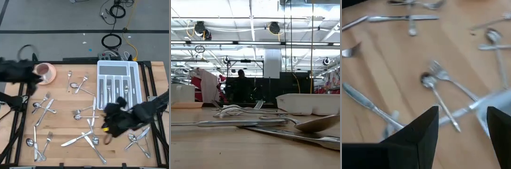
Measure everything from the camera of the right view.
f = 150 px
Input: From the tips of the fingers, how far forward along the approach axis is the spoon at (427, 81)? Report lengths in cm. Answer in JSON.
Output: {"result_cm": 26.2}
Input: Side offset from my fingertips to the spoon at (427, 81)? Report lengths in cm. Answer in JSON. Positive means left.
Output: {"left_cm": 6.4}
